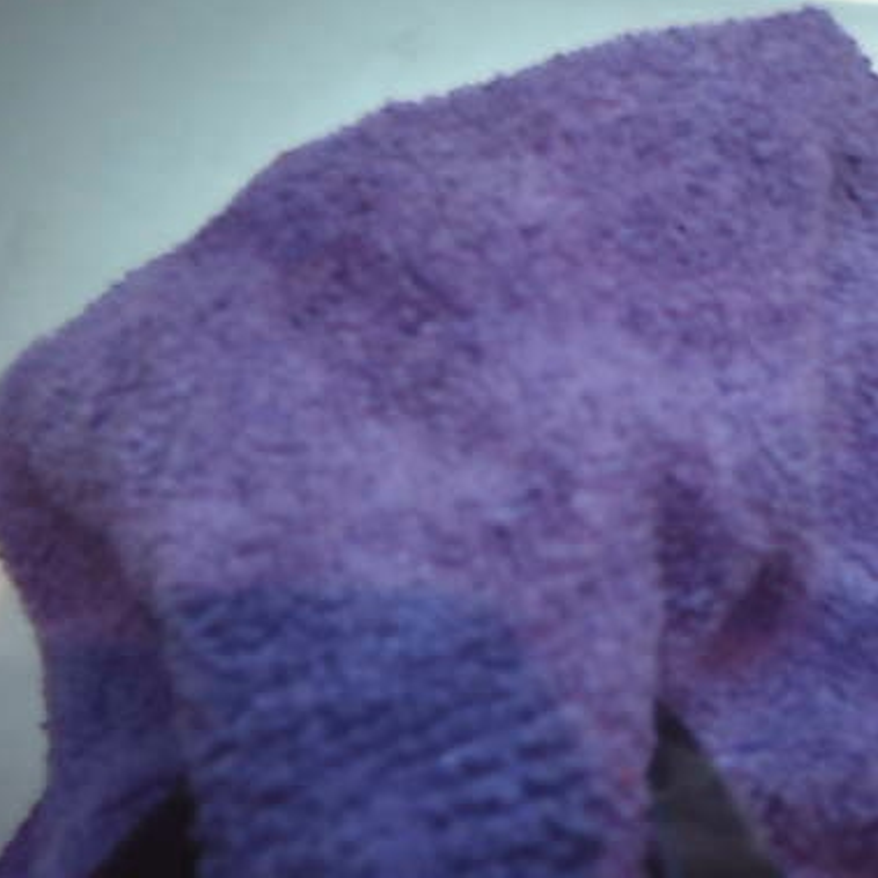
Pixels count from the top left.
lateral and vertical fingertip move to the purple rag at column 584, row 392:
1.1 centimeters to the right, 1.3 centimeters up.
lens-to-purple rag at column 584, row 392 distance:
12.2 centimeters.
